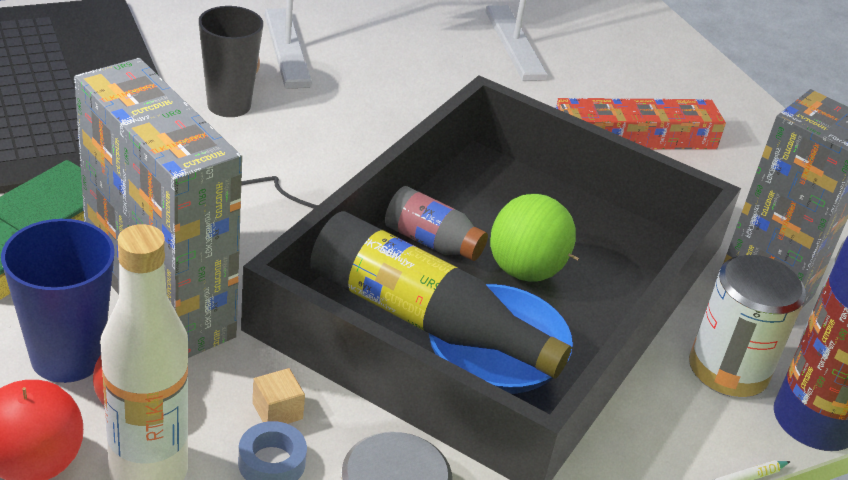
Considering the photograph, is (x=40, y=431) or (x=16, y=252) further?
(x=16, y=252)

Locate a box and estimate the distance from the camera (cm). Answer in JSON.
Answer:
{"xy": [164, 189], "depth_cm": 94.3}

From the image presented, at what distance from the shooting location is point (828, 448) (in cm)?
105.8

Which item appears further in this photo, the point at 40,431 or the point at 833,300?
the point at 833,300

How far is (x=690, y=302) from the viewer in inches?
46.81

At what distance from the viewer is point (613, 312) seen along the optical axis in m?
1.16

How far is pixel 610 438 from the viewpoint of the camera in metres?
1.04

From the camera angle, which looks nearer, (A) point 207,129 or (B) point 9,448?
(B) point 9,448

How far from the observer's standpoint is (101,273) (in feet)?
3.13

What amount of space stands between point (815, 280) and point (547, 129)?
12.11 inches

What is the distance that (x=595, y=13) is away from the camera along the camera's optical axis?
1.61 m

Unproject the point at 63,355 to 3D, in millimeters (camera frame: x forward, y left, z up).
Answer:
(991, 288, -92)

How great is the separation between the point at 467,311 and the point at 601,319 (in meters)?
0.19

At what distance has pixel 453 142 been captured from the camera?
129.9cm

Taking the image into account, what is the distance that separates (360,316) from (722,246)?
0.44m

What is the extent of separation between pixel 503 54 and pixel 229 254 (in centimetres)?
60.2

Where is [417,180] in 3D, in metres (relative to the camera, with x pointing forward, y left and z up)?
(1.257, 0.007, 0.060)

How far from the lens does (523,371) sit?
3.544ft
